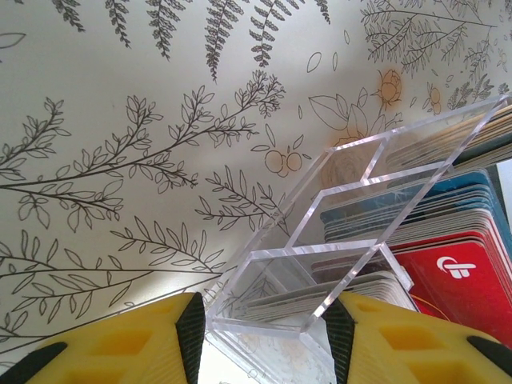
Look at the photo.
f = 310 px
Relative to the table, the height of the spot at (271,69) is 0.000 m.
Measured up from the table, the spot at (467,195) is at 0.061 m.
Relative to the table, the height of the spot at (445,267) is 0.059 m.
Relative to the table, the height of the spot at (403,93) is 0.000 m.
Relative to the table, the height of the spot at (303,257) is 0.024 m.
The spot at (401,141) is 0.034 m above the table.
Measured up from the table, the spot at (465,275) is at 0.062 m.
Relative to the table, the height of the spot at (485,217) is 0.067 m.
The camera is 0.106 m above the table.
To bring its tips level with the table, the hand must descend 0.029 m.
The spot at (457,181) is 0.058 m above the table.
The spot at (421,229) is 0.053 m above the table.
